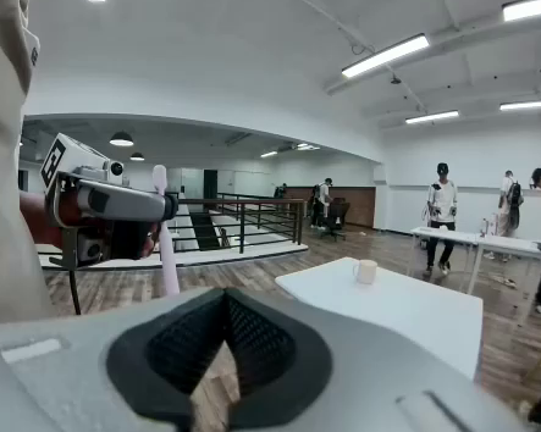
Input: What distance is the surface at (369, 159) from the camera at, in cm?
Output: approx. 492.5 centimetres
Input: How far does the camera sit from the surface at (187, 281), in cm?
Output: approx. 205.0 centimetres
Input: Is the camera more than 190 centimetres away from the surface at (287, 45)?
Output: yes
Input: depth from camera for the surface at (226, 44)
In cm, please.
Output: approx. 225.4 centimetres
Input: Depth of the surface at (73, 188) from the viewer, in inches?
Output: approx. 4.9 inches
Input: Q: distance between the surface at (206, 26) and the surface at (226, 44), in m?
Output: approx. 0.450 metres
